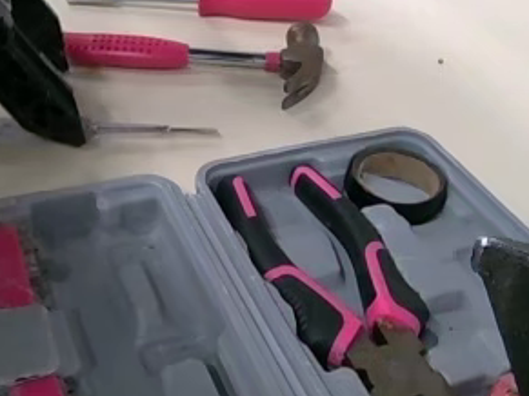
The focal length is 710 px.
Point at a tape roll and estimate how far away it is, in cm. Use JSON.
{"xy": [395, 164], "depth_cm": 31.9}
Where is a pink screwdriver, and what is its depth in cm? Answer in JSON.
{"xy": [242, 0], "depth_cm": 45.4}
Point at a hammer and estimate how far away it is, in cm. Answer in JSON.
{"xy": [299, 60], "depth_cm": 39.3}
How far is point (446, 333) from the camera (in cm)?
25.1
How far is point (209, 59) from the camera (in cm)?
40.6
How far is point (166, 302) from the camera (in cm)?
26.2
